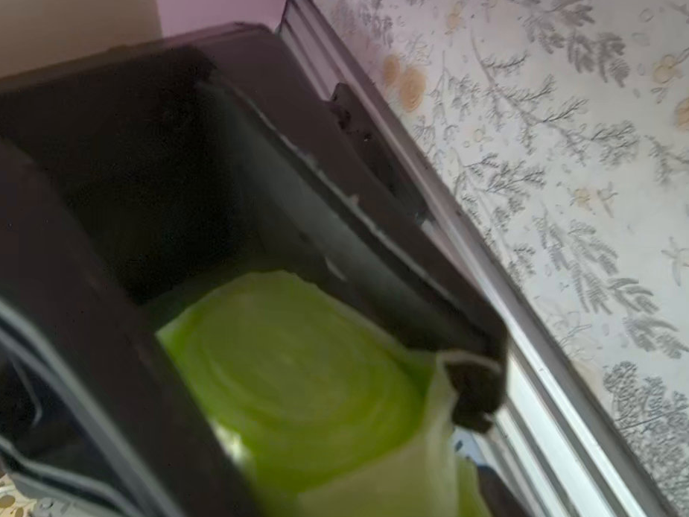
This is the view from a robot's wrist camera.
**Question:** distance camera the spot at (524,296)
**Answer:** 349 mm

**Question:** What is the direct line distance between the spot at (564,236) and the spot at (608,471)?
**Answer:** 126 mm

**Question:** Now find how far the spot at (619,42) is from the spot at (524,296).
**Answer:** 155 mm

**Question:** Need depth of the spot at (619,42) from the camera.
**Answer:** 280 mm

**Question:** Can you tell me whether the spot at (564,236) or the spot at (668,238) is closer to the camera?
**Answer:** the spot at (668,238)

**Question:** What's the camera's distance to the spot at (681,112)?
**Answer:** 255 mm

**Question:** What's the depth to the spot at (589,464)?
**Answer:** 310 mm

